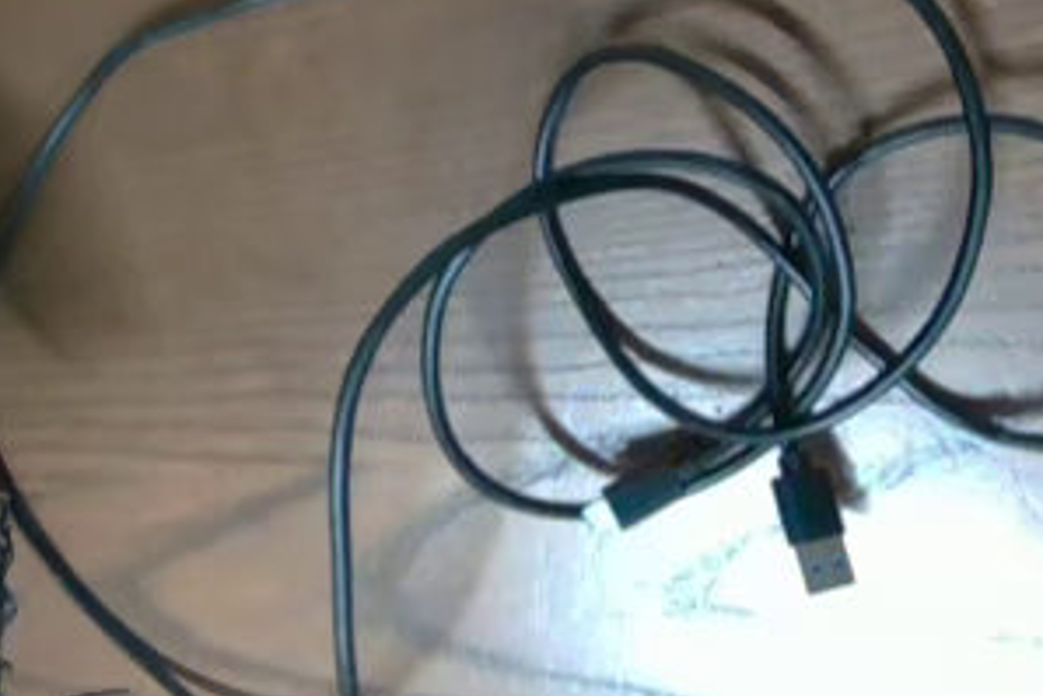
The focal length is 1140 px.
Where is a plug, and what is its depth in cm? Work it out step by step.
Location: (810, 515)
Edge pixels: (793, 445), (829, 588)
Apparent size = √((829 - 793)² + (588 - 445)²) = 147 px
Actual size ≈ 3.8 cm
Depth = focal length · actual size / apparent size = 1140 · 3.8 / 147 = 29.5 cm
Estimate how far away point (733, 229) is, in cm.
29.6
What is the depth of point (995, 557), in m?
0.288
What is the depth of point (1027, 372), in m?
0.279
